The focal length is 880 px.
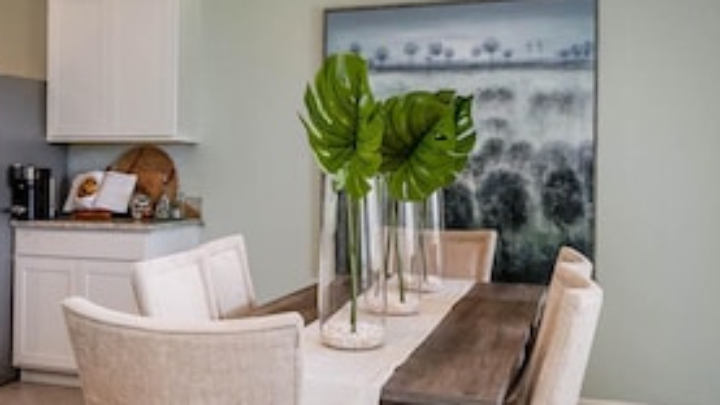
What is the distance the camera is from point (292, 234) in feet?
16.6

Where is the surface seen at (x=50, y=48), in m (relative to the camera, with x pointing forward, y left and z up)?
(5.21, 1.86, 0.92)

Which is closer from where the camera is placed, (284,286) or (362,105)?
(362,105)

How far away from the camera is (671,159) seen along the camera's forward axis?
4.55 m

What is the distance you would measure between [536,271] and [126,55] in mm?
2601

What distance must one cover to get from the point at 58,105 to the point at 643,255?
11.1ft

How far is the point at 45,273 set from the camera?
489 cm

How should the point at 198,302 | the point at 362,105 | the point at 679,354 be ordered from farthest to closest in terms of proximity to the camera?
the point at 679,354 > the point at 198,302 > the point at 362,105

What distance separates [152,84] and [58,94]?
2.07ft

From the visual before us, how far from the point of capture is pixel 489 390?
67.3 inches

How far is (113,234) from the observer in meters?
4.79

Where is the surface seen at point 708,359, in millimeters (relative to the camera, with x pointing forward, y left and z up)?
(4468, -1709, -790)

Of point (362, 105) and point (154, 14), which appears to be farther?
point (154, 14)

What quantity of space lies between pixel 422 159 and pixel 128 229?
2946mm

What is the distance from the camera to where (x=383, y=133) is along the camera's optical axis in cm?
204

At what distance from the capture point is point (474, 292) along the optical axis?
10.1ft

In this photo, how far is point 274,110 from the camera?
5108 mm

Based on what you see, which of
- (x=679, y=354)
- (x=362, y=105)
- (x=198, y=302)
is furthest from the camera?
(x=679, y=354)

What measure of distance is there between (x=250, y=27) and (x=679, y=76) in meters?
2.31

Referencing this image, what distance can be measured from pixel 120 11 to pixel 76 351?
4.04 meters

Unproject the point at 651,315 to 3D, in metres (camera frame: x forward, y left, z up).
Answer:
(4.56, -1.46, -0.58)

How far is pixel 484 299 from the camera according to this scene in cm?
291
